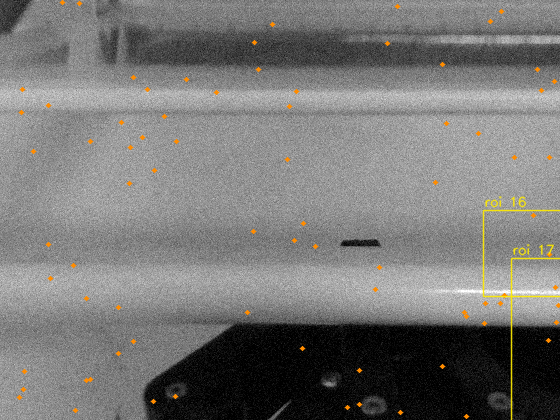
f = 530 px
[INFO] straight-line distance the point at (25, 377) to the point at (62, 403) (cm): 2.6
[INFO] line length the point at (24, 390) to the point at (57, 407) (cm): 2.2
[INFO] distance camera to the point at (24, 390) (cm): 28.8
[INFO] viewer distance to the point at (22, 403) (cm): 28.5
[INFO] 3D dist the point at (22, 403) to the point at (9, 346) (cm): 3.3
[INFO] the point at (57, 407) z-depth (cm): 28.3
